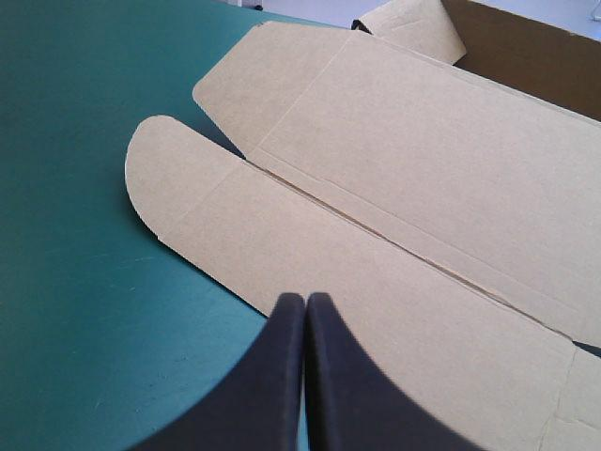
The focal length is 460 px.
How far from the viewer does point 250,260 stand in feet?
1.071

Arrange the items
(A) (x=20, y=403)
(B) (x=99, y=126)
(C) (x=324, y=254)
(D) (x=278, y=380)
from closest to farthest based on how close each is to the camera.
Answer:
(D) (x=278, y=380)
(A) (x=20, y=403)
(C) (x=324, y=254)
(B) (x=99, y=126)

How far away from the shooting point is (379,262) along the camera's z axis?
0.316 m

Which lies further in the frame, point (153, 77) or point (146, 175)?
point (153, 77)

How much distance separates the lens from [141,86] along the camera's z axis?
0.493m

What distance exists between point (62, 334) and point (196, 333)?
7.8cm

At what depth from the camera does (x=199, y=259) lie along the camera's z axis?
33.2cm

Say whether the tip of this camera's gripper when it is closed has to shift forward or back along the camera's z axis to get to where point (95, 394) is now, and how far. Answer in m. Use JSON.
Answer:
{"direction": "forward", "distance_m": 0.137}

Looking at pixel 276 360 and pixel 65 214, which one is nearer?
pixel 276 360

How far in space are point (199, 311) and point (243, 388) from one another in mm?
241

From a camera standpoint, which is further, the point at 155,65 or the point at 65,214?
the point at 155,65

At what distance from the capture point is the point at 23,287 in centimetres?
30.0

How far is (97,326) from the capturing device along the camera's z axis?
28.8 cm

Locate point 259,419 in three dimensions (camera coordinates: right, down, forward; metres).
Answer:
(-0.006, 0.031, 0.066)

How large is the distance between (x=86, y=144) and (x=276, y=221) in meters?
0.196

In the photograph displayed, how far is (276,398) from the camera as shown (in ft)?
0.238

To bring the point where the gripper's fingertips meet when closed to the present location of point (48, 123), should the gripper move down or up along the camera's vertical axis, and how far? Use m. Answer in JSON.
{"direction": "up", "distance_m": 0.105}

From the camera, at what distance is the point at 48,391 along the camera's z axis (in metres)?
0.257

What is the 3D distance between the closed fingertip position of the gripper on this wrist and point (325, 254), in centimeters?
20.1

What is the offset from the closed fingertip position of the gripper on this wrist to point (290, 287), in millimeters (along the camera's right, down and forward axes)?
(-7, 25, 191)

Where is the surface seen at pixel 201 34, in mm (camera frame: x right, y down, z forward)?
(-126, -219, 602)

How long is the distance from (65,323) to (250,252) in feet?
0.403

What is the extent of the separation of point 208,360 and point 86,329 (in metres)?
0.077

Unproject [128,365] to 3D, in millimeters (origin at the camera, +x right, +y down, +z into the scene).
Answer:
(-100, 95, 273)

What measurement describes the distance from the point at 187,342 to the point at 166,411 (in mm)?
42

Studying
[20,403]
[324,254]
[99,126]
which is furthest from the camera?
[99,126]

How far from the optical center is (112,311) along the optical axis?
0.297m
